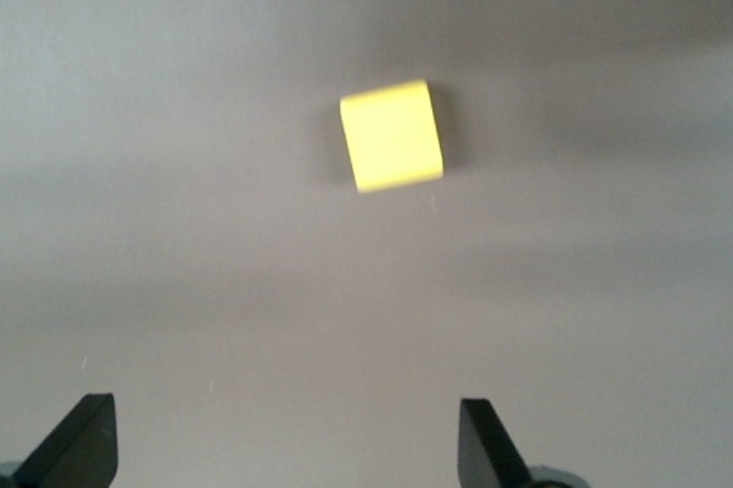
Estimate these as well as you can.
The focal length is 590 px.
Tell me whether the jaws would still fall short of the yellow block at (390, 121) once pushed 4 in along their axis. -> Yes.
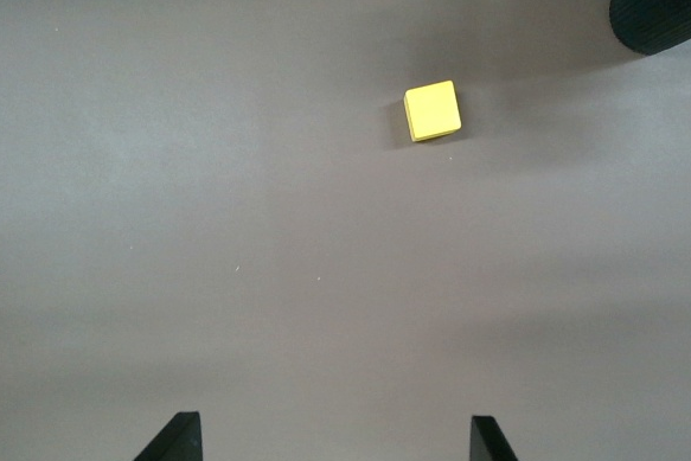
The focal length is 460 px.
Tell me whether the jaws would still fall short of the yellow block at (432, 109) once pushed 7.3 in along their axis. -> Yes.
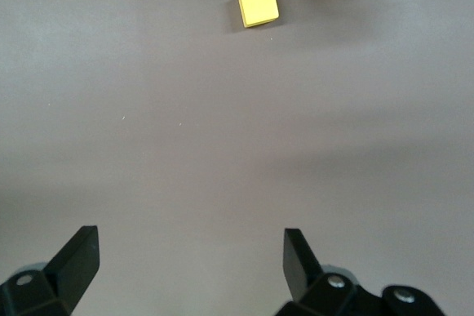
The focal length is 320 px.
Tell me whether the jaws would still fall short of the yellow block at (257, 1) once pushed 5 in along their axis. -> Yes.
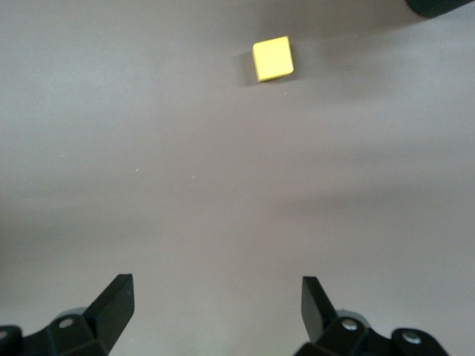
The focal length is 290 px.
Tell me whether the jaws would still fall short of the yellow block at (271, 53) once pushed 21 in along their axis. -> No.
